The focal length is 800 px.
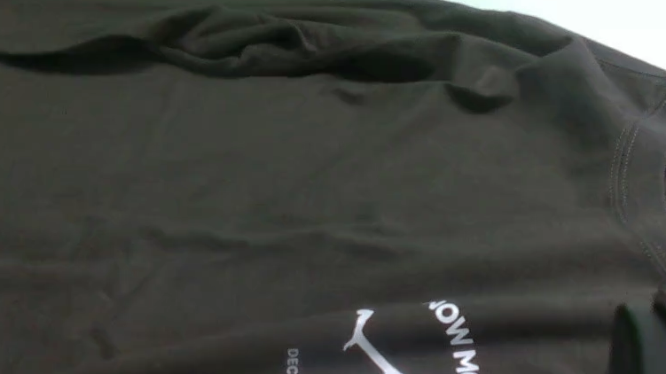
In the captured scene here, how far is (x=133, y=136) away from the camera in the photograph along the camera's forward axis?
17.45 inches

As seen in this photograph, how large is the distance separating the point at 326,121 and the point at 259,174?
54 mm

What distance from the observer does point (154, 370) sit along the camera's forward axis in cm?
31.2

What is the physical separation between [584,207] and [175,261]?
0.602 feet

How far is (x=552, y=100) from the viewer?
43.2 centimetres

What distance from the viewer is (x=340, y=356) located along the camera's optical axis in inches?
12.14

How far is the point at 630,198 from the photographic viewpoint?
36.2 centimetres

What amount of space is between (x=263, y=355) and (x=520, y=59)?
0.25 metres

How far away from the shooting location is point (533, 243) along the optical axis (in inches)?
13.66

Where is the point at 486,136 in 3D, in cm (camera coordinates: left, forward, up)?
(-8.1, 41.8, 2.6)

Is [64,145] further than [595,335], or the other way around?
[64,145]

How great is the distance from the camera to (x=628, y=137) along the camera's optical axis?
0.40 m

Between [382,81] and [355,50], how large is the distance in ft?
0.09

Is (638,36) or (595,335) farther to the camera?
(638,36)

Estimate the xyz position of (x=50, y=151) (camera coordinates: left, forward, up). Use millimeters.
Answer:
(147, 440, 19)

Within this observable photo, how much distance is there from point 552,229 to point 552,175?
4.4cm

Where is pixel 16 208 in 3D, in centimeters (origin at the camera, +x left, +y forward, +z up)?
(15.0, 40.3, -1.0)

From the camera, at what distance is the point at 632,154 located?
0.39 metres

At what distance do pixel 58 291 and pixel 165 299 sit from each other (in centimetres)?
4.8

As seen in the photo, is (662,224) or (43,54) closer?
(662,224)

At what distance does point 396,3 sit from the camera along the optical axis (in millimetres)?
553
